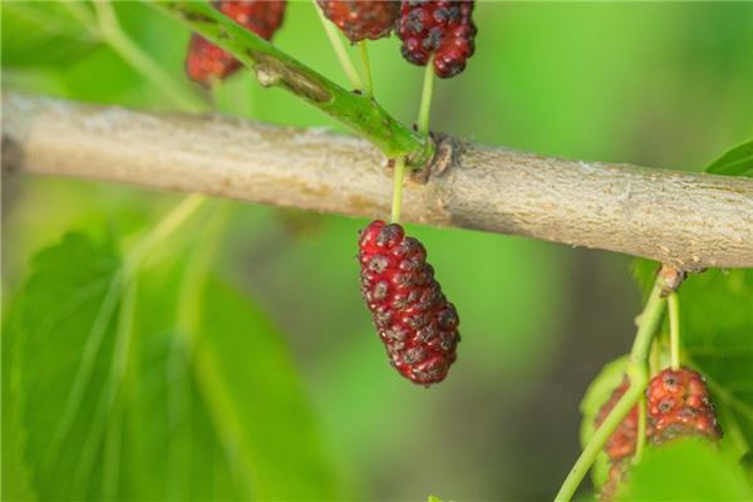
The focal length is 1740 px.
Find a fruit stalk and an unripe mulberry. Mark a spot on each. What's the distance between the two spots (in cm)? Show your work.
Fruit stalk: at (674, 329), depth ≈ 25.1 cm
Unripe mulberry: at (407, 304), depth ≈ 24.4 cm
Difference in the image plane ≈ 3.9 cm
Depth difference = 25.1 - 24.4 = 0.7 cm
Distance = √(difference in the image plane² + depth difference²) = √(3.9² + 0.7²) = 4.0 cm
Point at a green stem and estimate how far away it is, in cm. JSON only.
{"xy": [162, 231], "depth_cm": 33.1}
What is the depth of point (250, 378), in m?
0.368
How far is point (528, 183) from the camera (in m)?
0.261
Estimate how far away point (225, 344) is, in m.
0.368
